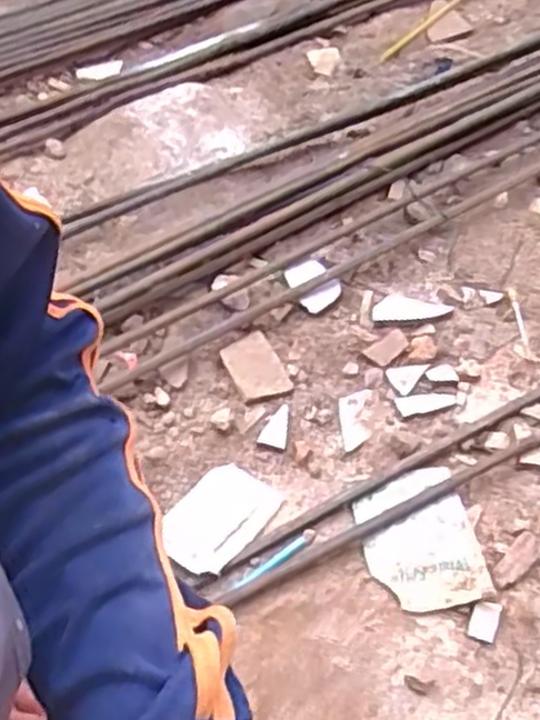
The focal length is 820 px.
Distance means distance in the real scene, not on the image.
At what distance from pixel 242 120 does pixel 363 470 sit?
40.0 cm

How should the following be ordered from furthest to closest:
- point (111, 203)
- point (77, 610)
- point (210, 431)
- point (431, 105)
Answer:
1. point (431, 105)
2. point (111, 203)
3. point (210, 431)
4. point (77, 610)

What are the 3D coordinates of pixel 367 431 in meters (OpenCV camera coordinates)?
(0.079, 0.058, 0.667)

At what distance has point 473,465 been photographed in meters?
0.652

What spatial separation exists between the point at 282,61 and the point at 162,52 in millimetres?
137

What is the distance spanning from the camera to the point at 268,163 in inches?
31.73

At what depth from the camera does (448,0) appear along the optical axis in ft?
3.261

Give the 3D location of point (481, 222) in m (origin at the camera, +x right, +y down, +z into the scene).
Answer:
(0.205, -0.133, 0.799)

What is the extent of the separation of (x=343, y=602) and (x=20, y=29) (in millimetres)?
749

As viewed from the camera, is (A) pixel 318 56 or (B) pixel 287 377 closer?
(B) pixel 287 377

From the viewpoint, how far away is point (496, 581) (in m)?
0.602

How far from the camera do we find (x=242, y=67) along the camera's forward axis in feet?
2.894

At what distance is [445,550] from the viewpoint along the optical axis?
1.986 ft

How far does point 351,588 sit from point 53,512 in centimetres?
33.1

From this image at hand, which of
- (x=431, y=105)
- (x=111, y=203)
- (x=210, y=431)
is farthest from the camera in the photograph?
(x=431, y=105)

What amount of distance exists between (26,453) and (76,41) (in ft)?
2.429

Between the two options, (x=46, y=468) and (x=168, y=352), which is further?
(x=168, y=352)

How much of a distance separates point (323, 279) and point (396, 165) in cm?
15.7

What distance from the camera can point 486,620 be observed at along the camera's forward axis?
586 millimetres

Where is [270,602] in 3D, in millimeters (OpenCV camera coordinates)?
(0, 172, 579)

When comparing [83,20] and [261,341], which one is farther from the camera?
[83,20]

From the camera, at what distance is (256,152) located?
812 millimetres

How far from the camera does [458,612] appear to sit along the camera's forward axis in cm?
58.7
